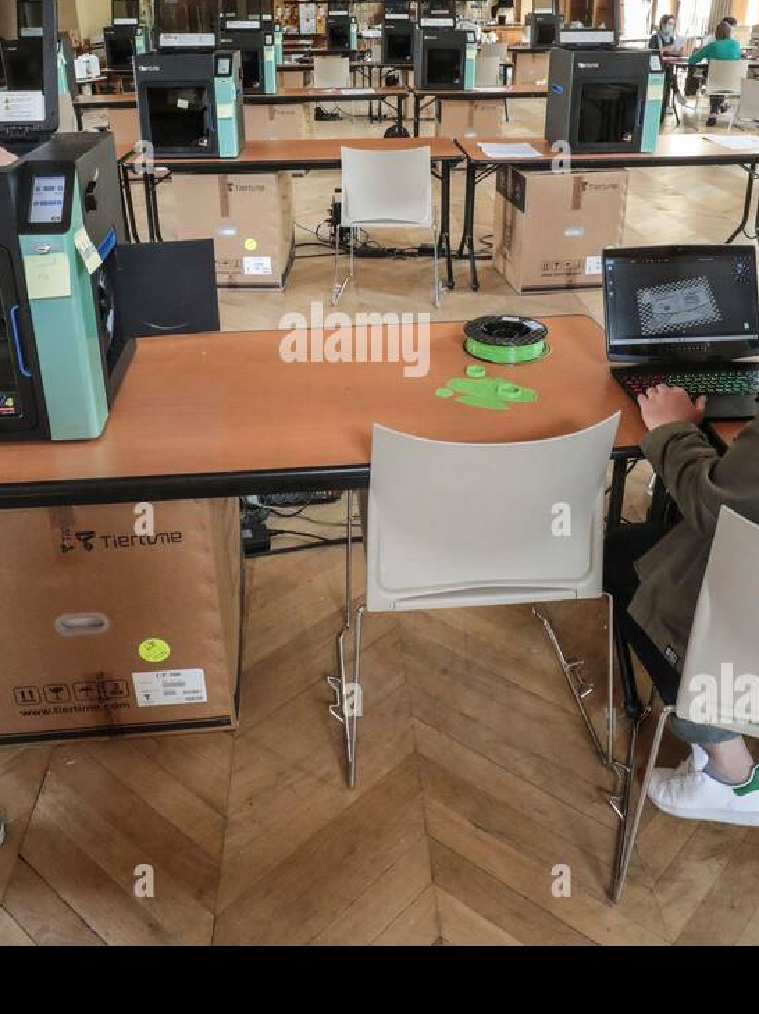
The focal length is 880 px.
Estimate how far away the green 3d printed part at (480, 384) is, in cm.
175.9
